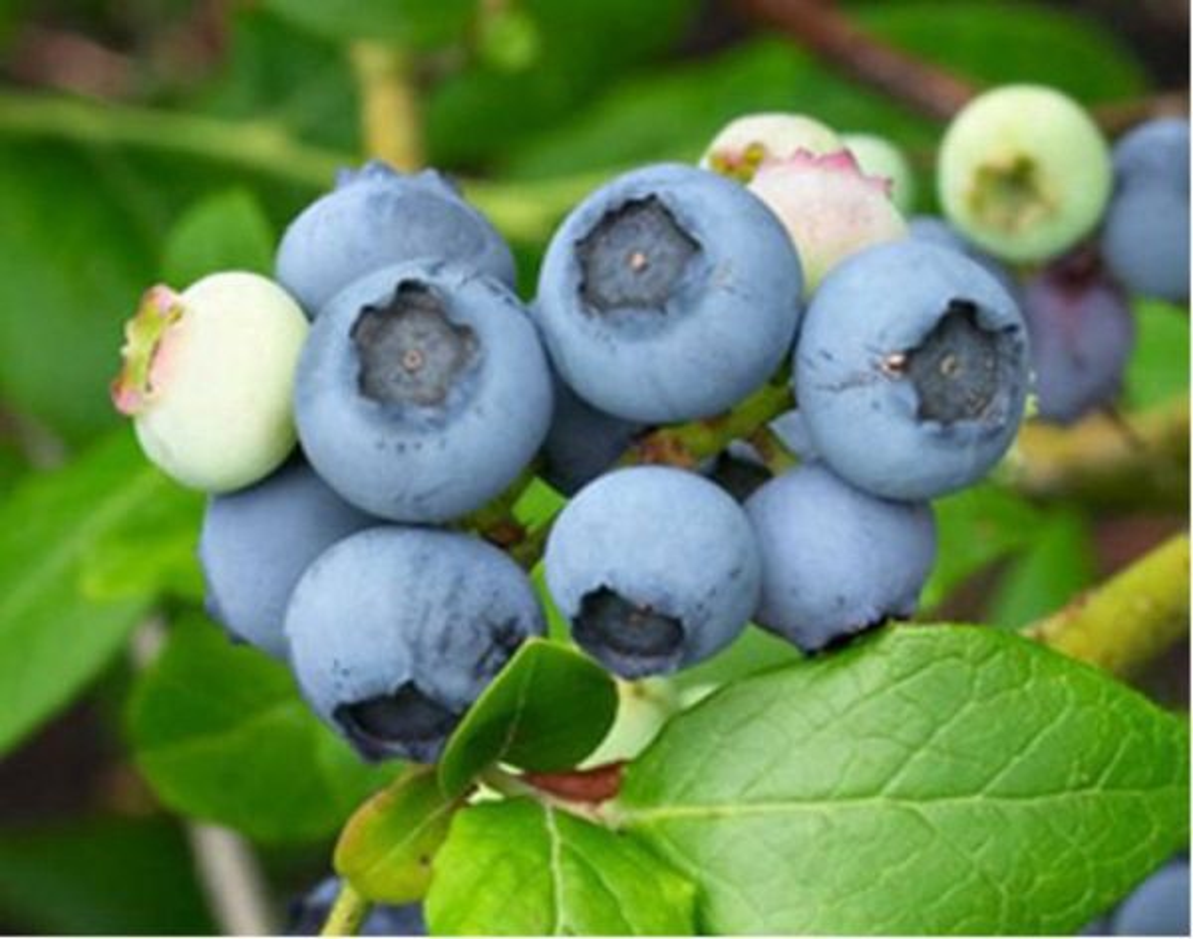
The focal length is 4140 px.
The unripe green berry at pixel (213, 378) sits 24.5 cm from the camera.
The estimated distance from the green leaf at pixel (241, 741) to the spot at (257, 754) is 0.2 cm.
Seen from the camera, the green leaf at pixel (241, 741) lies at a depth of 33.7 cm.
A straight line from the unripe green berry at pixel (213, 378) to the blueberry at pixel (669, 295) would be 2.8 cm long.
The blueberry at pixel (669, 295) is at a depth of 23.9 cm.
